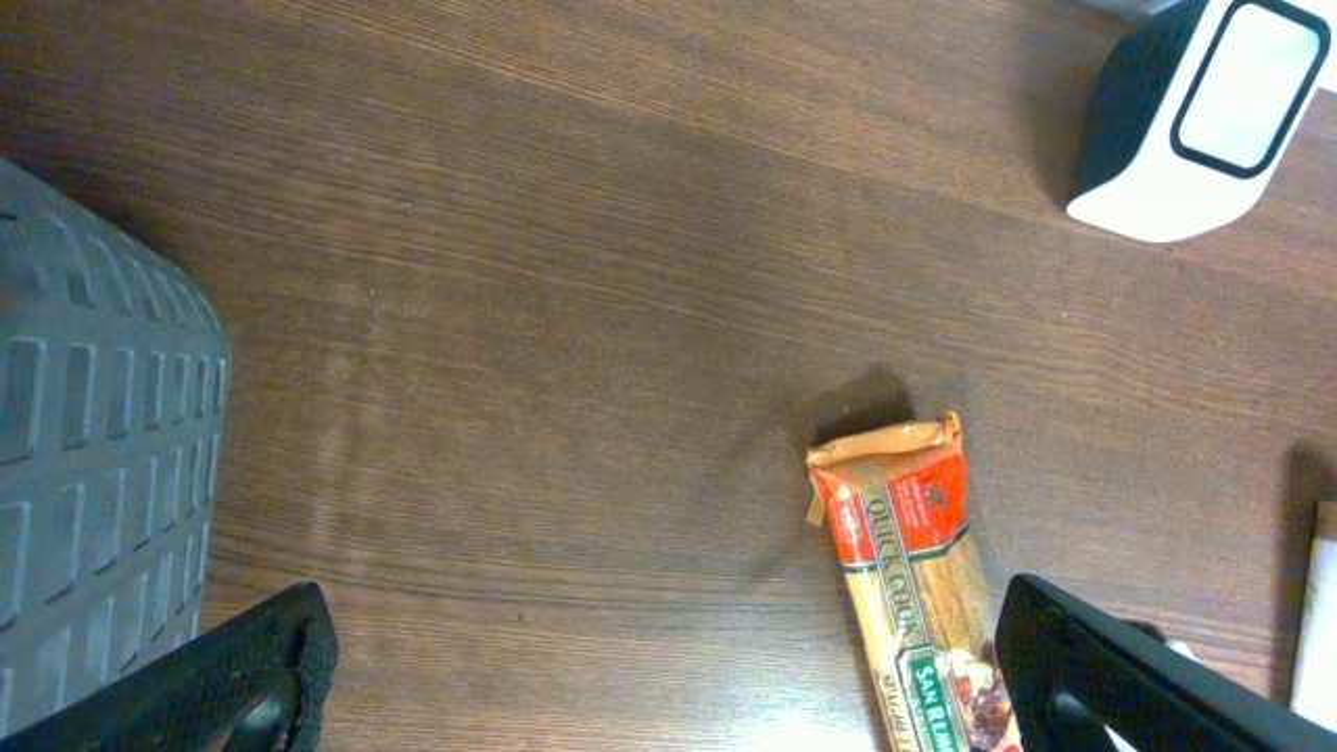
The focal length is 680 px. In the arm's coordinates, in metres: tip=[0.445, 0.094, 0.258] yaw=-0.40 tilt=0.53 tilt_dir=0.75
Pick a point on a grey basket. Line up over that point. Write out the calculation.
Grey basket: pixel (113, 343)
Where the gripper would land: (550, 450)
Offset right in the picture ~ -0.130 m
Offset up in the picture ~ 0.044 m
Picture right, in the arm's axes = (cos(yaw), sin(yaw)) = (cos(-0.40), sin(-0.40)) = (0.921, -0.389)
Picture up, in the arm's axes = (-sin(yaw), cos(yaw)) = (0.389, 0.921)
Move = offset right * picture right + offset up * picture up = -0.130 * (0.921, -0.389) + 0.044 * (0.389, 0.921) = (-0.103, 0.091) m
Goal = tip + move = (0.445, 0.094) + (-0.103, 0.091) = (0.342, 0.185) m
Length of the move = sqrt((-0.103)**2 + 0.091**2) = 0.137 m
Already lined up (within 0.02 m)? 0.137 >= 0.02, so no
